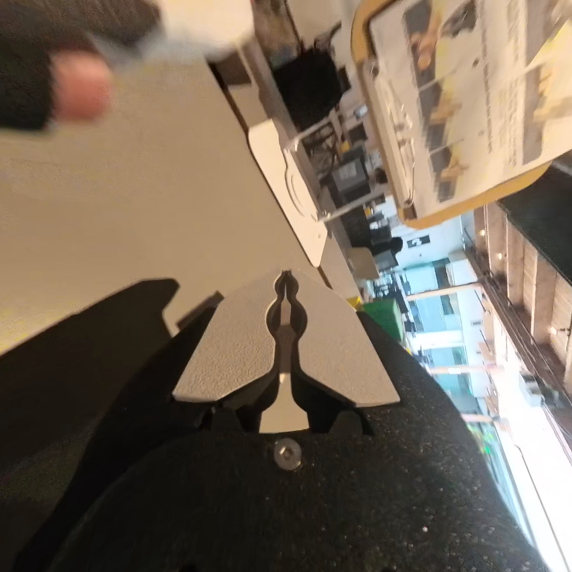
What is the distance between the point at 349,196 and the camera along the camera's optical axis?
2467 mm

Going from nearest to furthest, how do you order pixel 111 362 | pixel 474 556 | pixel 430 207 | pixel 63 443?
pixel 474 556
pixel 63 443
pixel 111 362
pixel 430 207

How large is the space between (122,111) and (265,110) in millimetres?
284

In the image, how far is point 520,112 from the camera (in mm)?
340

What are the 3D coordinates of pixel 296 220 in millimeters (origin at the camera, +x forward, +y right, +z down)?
(382, 16, -105)

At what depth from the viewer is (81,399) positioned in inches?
4.48

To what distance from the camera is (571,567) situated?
12.451 feet

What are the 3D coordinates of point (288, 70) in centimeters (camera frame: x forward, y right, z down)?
(207.6, 2.4, -186.7)

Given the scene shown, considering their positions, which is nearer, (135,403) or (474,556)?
(474,556)

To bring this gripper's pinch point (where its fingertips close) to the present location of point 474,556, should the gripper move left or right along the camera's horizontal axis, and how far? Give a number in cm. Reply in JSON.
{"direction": "right", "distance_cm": 3.0}

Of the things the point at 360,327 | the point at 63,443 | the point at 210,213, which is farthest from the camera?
the point at 210,213

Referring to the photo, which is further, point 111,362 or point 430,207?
point 430,207

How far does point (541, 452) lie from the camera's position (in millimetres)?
4563

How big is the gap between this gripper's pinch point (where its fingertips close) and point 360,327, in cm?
6.9

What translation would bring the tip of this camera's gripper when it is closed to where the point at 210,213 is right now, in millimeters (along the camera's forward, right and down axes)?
(76, -69, -56)

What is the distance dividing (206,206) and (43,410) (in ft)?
0.567

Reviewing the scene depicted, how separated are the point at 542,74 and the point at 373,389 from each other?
1.674ft

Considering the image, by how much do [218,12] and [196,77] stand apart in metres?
0.243

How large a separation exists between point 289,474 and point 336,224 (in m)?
2.336

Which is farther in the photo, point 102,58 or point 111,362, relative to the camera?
point 111,362

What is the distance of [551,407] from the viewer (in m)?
4.516

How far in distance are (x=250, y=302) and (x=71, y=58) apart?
0.255 ft

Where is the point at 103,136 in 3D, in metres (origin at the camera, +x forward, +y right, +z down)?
(0.151, -0.115, -0.094)

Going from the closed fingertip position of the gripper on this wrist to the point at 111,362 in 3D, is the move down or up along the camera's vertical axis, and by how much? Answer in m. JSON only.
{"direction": "down", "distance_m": 0.051}

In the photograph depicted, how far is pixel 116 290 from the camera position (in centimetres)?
13.8

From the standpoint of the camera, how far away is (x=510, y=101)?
33.3 centimetres

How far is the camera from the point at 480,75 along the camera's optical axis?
0.318 meters
